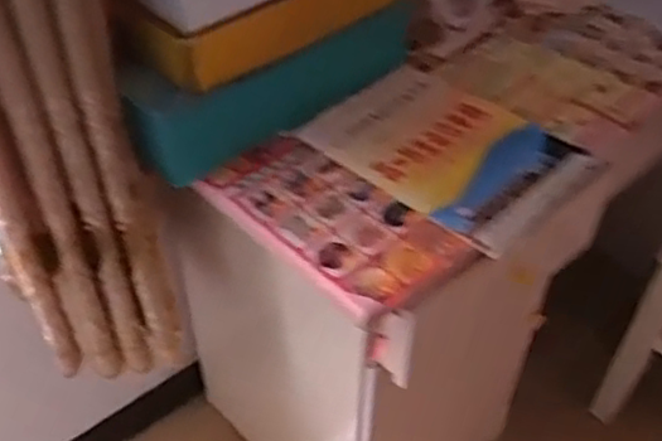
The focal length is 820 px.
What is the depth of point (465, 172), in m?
0.94
